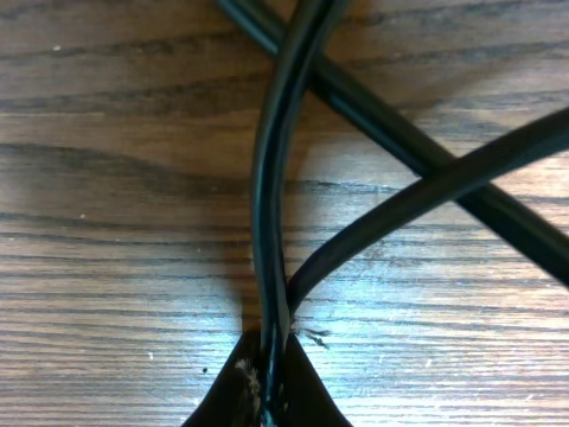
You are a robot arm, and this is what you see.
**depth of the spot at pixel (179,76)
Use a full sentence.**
In camera coordinates, the spot at pixel (179,76) has a depth of 60mm.

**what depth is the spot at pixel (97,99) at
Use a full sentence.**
The scene depth at the spot at pixel (97,99) is 62mm.

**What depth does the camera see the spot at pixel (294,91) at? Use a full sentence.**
The image puts the spot at pixel (294,91) at a depth of 60mm.

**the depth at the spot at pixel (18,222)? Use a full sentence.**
The spot at pixel (18,222) lies at roughly 74mm from the camera.

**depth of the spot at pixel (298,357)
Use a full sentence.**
The spot at pixel (298,357) sits 76mm from the camera.

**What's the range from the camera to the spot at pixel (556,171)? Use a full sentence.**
From where the picture was taken, the spot at pixel (556,171) is about 71mm away.

